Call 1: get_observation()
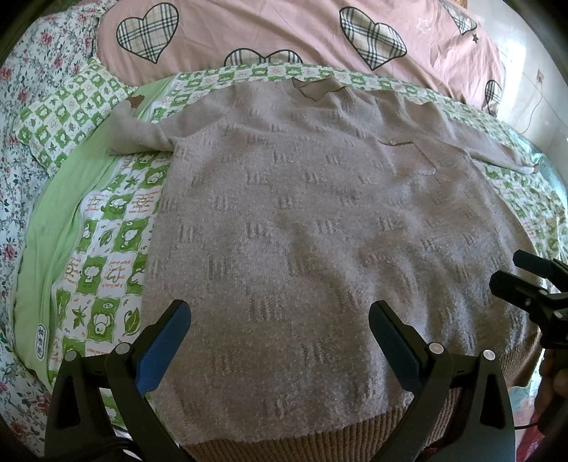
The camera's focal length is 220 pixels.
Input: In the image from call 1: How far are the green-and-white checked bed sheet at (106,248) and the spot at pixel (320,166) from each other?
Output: Around 27.1cm
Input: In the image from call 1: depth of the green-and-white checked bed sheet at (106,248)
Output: Around 19.1cm
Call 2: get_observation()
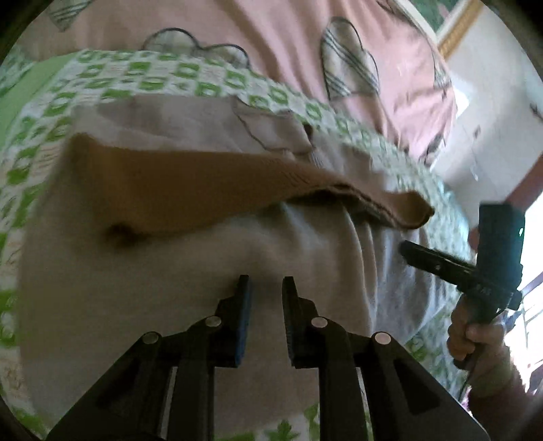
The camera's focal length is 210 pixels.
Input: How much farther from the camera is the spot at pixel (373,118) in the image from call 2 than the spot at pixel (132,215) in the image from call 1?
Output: 23.3cm
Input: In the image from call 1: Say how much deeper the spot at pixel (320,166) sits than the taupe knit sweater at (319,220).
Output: Around 4.8cm
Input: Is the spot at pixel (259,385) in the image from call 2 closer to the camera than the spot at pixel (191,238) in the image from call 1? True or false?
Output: True
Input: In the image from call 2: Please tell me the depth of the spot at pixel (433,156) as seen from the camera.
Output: Around 60.5cm
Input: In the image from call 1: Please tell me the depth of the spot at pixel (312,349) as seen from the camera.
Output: Around 13.8cm
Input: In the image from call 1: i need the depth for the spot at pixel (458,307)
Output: Around 14.6cm
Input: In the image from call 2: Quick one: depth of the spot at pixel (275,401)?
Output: Around 10.0cm
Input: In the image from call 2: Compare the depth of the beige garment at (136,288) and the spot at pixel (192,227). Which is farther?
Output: The spot at pixel (192,227)
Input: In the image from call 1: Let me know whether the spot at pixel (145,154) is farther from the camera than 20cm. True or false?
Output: True
